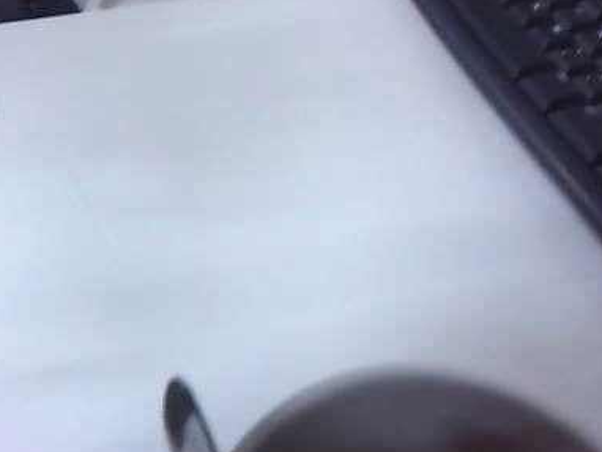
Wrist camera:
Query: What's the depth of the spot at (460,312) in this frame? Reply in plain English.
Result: The distance between the camera and the spot at (460,312) comes out to 28.7 cm.
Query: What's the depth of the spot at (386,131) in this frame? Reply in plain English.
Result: The distance between the camera and the spot at (386,131) comes out to 34.6 cm.
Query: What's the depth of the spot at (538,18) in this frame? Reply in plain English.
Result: The distance between the camera and the spot at (538,18) comes out to 37.0 cm.
